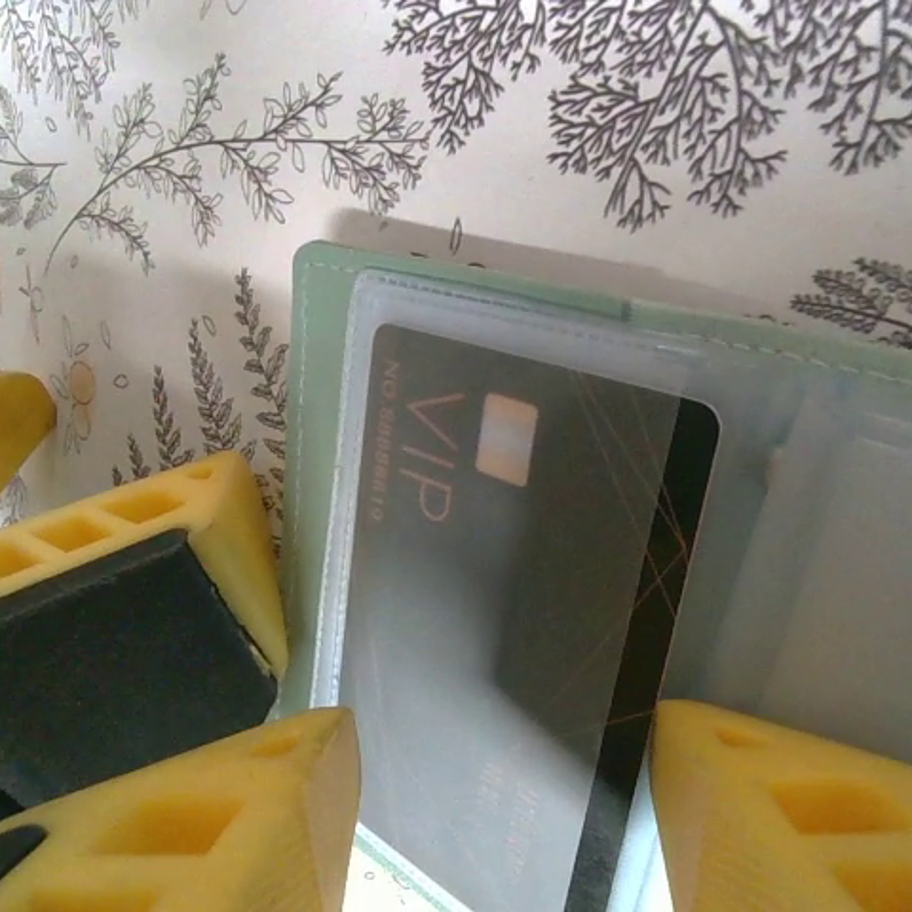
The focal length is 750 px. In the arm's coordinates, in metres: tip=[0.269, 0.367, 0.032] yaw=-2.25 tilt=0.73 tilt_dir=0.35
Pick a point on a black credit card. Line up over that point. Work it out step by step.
Black credit card: at (534, 493)
Going straight down, the gripper lands at: (563, 701)
Offset right in the picture: about -0.003 m
Offset up in the picture: about 0.030 m
Picture right, in the arm's axes = (cos(yaw), sin(yaw)) = (cos(-2.25), sin(-2.25)) = (-0.628, -0.778)
Picture up, in the arm's axes = (-sin(yaw), cos(yaw)) = (0.778, -0.628)
Move = offset right * picture right + offset up * picture up = -0.003 * (-0.628, -0.778) + 0.030 * (0.778, -0.628) = (0.025, -0.017) m
New position = tip + move = (0.269, 0.367) + (0.025, -0.017) = (0.294, 0.350) m
Distance to move = sqrt(0.025^2 + (-0.017)^2) = 0.030 m
Lined up before moving (within 0.02 m)? 0.030 >= 0.02, so no
